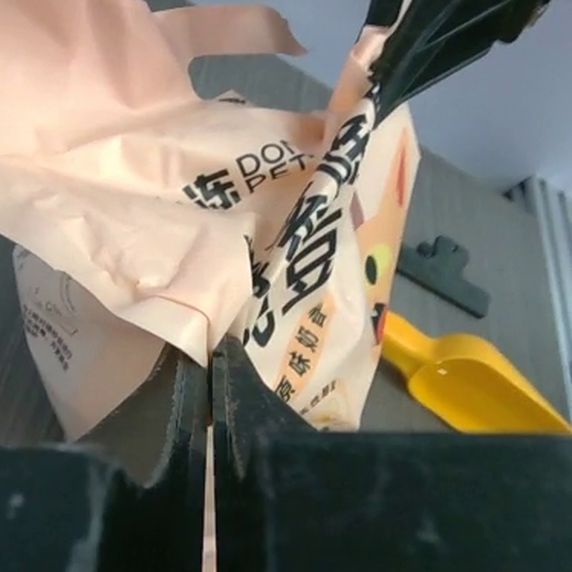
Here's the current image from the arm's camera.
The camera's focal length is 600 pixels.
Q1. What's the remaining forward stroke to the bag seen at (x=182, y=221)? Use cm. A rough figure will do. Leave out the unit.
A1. 3

